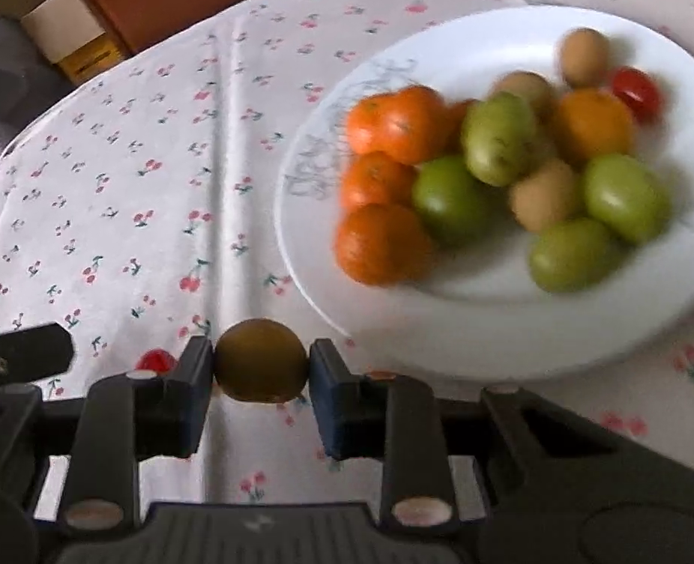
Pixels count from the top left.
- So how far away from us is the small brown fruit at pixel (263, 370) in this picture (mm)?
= 133
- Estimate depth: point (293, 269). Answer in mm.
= 216
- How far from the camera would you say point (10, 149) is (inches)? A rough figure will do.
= 17
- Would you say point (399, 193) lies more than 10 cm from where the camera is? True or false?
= true
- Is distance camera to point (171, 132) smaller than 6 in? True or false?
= false
